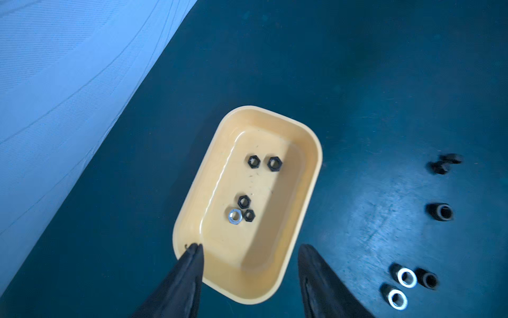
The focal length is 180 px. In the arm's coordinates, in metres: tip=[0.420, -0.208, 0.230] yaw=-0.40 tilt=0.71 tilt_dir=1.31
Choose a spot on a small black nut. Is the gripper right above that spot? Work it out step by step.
Small black nut: pixel (253, 161)
Where the gripper would land: (266, 216)
Offset right in the image: about -0.023 m
Offset up in the image: about 0.089 m
Image right, in the arm's axes = (cos(yaw), sin(yaw)) = (cos(-0.40), sin(-0.40)) = (0.921, -0.389)
Image up, in the arm's axes = (-sin(yaw), cos(yaw)) = (0.389, 0.921)
Move = offset right * image right + offset up * image up = -0.023 * (0.921, -0.389) + 0.089 * (0.389, 0.921) = (0.013, 0.091) m
New position = tip + move = (0.420, -0.208) + (0.013, 0.091) = (0.433, -0.117) m
Distance to move = sqrt(0.013^2 + 0.091^2) = 0.092 m
Lined up (within 0.02 m)? 0.092 >= 0.02, so no
